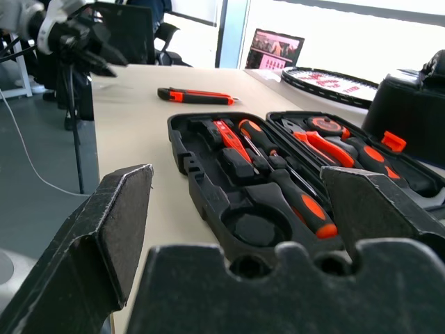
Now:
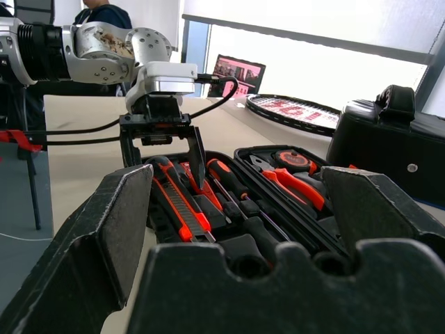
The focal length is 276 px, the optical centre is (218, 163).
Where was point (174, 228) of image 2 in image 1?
[205, 171]
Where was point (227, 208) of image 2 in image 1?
[255, 161]
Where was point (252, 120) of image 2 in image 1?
[286, 90]
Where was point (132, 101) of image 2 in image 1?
moved
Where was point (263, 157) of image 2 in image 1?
[295, 121]
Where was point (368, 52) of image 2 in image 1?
[421, 21]
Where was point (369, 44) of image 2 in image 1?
[424, 11]
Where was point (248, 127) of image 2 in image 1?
[283, 97]
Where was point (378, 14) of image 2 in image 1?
out of view
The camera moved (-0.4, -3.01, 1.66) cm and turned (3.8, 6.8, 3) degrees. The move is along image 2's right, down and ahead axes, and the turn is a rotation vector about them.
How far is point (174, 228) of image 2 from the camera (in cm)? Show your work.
In image 1: (205, 171)
Lens distortion: small
With the camera's turn undone = (205, 171) rotated by (-3.8, -6.8, -3) degrees = (173, 191)
Disparity in y = 191 − 228 = -37 px
Pixels from centre = 191 − 163 = 28 px
Depth = (focal length × move down − pixels from centre × move ahead) ÷ disparity = (276 × (-3.01) − 28 × 1.66) ÷ (-37) = (-830.76 − 46.48) ÷ (-37) = -877.24 ÷ (-37) = 23.7 cm
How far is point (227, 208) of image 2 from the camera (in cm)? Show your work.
In image 1: (255, 161)
Lens distortion: small
With the camera's turn undone = (255, 161) rotated by (-3.8, -6.8, -3) degrees = (222, 178)
Disparity in y = 178 − 208 = -30 px
Pixels from centre = 178 − 163 = 15 px
Depth = (focal length × move down − pixels from centre × move ahead) ÷ disparity = (276 × (-3.01) − 15 × 1.66) ÷ (-30) = (-830.76 − 24.9) ÷ (-30) = -855.66 ÷ (-30) = 28.5 cm
